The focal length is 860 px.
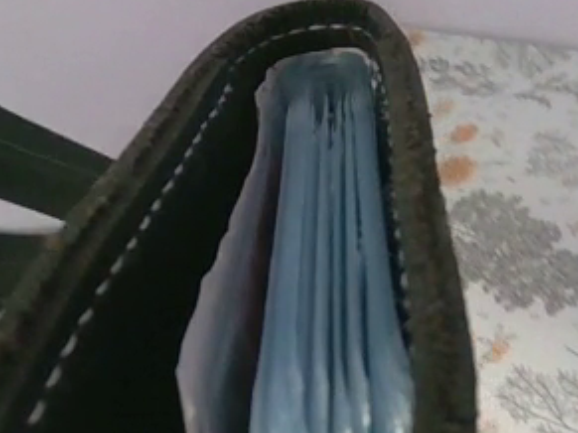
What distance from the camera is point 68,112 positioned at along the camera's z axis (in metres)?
0.635

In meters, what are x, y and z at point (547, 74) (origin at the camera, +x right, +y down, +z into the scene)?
(0.200, -0.108, 0.660)

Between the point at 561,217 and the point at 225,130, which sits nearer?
the point at 225,130

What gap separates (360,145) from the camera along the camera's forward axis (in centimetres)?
8.0

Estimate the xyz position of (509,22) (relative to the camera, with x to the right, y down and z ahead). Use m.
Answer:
(0.179, -0.154, 0.698)

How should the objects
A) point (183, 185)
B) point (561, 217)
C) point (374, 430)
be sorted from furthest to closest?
point (561, 217) → point (183, 185) → point (374, 430)

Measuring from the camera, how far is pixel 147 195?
2.97 inches

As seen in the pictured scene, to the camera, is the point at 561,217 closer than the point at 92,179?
No

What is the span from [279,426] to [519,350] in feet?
1.557

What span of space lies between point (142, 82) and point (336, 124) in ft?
1.986

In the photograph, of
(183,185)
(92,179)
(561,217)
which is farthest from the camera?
(561,217)

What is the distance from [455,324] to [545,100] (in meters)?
0.617

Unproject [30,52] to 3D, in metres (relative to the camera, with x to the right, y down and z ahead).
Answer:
(-0.172, -0.108, 0.605)

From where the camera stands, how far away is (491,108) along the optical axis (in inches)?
26.04

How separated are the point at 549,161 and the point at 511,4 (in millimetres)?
150

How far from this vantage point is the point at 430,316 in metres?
0.060

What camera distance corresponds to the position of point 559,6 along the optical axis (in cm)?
65.1

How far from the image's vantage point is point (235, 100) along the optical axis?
0.296 feet

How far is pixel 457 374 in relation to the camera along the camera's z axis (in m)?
0.057

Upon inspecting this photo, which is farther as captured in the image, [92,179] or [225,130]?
[92,179]

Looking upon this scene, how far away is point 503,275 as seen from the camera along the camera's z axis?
54.9cm

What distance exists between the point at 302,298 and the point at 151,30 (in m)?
0.627
